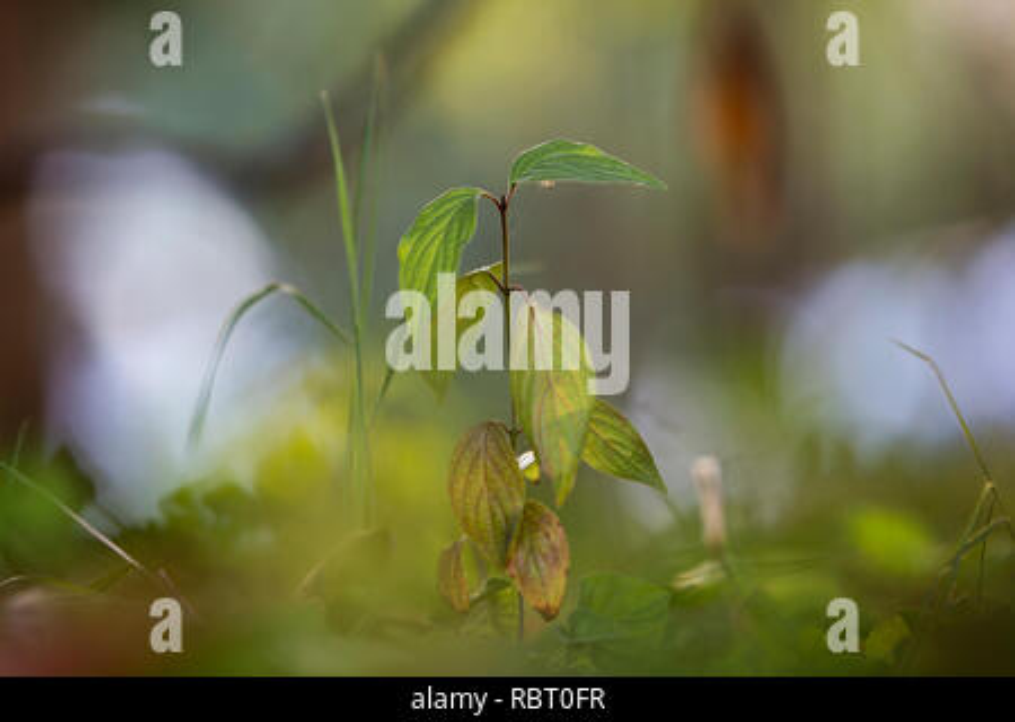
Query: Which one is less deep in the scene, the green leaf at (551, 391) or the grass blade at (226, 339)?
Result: The green leaf is in front.
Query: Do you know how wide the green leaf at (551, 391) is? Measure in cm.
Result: Something like 2 cm.
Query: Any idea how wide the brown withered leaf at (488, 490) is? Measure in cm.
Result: Around 2 cm, I'd say.
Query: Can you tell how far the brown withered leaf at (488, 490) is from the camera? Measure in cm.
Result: Looks like 33 cm.
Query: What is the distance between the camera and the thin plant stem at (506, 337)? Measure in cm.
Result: That's 36 cm.
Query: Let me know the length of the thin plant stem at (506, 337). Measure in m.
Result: around 0.13 m
